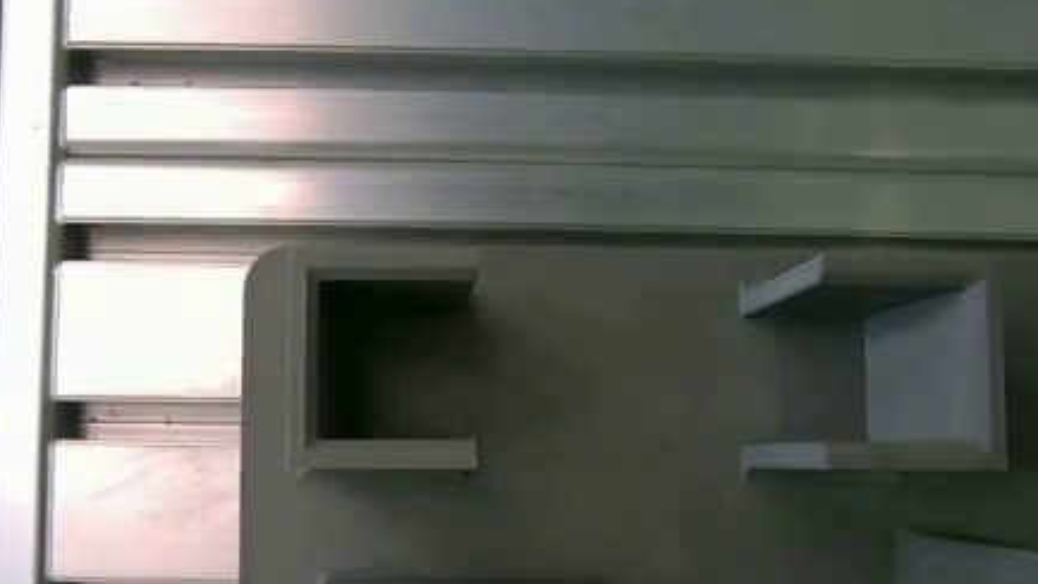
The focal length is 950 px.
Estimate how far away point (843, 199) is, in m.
0.21
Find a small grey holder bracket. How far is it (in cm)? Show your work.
Pixel: (924, 321)
Opposite edges: (872, 259), (872, 470)
Size in pixels = 470 - 259 = 211 px
Real size ≈ 3.8 cm
Depth = focal length · real size / size in pixels = 950 · 3.8 / 211 = 17.1 cm
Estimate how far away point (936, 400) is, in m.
0.18
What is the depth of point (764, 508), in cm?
20.5
